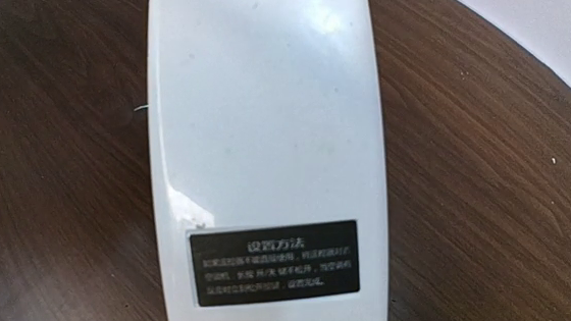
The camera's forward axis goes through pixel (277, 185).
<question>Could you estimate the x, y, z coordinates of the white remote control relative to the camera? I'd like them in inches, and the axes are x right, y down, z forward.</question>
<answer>-0.1, -0.1, 2.8</answer>
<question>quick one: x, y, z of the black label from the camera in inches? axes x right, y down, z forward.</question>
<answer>0.0, 0.6, 2.9</answer>
